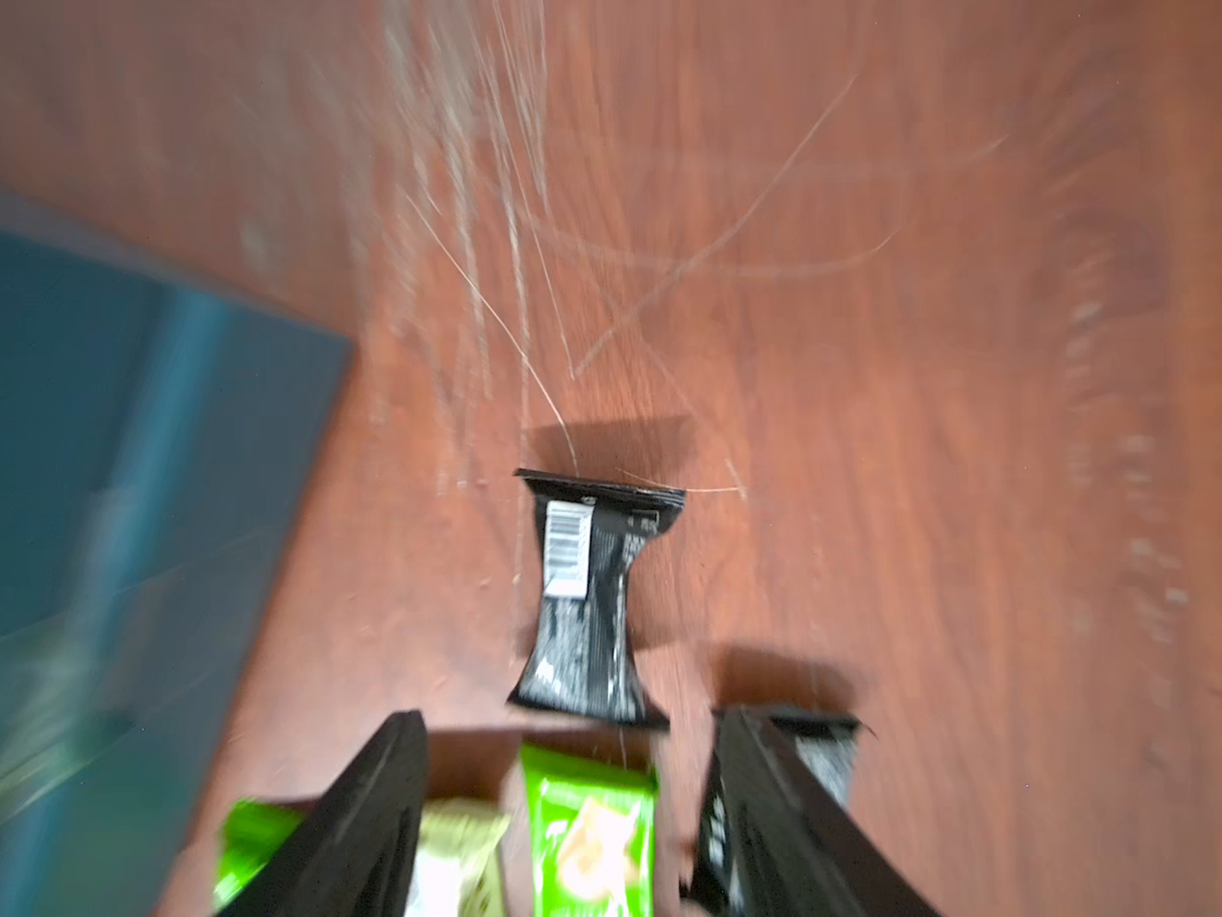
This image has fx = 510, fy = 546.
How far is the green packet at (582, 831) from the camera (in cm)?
17.0
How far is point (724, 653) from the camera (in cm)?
18.7
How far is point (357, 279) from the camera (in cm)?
19.1
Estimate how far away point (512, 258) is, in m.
0.19
